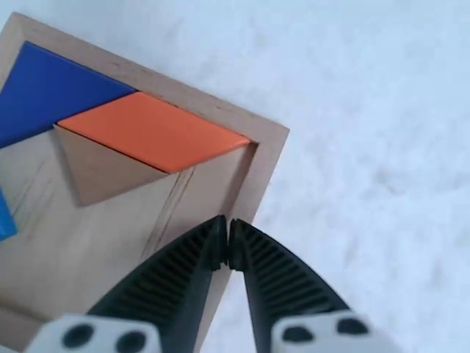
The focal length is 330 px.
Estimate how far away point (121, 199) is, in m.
0.132
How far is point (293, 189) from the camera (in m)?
0.136
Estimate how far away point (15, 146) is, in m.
0.131
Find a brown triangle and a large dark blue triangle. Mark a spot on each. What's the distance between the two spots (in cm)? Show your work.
Brown triangle: pixel (103, 173), depth ≈ 12.8 cm
Large dark blue triangle: pixel (48, 88), depth ≈ 12.7 cm
Difference across the image ≈ 3.8 cm
Depth difference = 12.8 - 12.7 = 0.1 cm
Total distance = sqrt(difference across the image^2 + depth difference^2) = sqrt(3.8^2 + 0.1^2) = 3.8 cm
